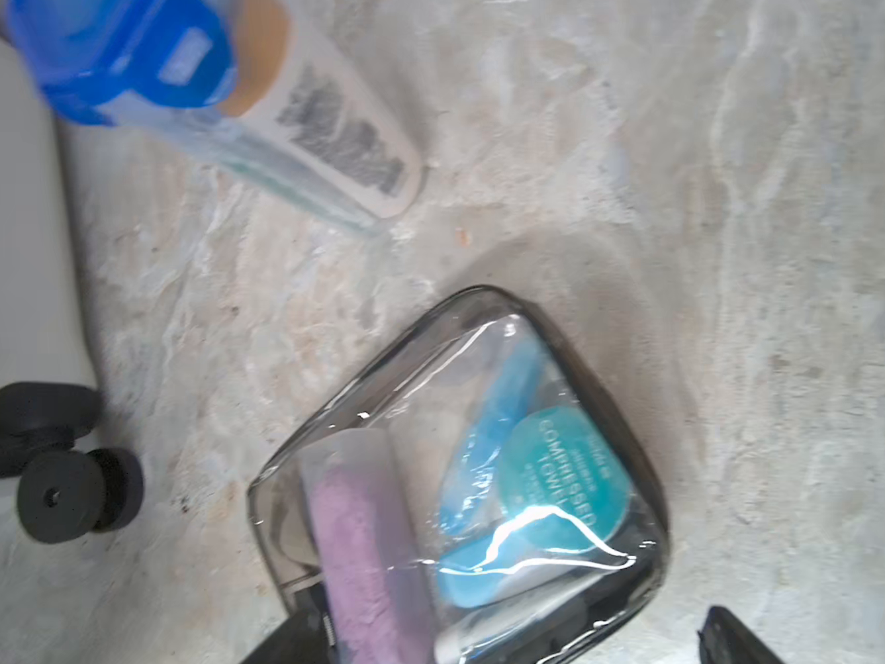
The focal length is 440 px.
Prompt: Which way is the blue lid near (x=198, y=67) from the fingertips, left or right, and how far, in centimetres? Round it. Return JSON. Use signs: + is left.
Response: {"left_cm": 10}

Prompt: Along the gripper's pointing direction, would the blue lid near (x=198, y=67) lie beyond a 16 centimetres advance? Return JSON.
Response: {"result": false}

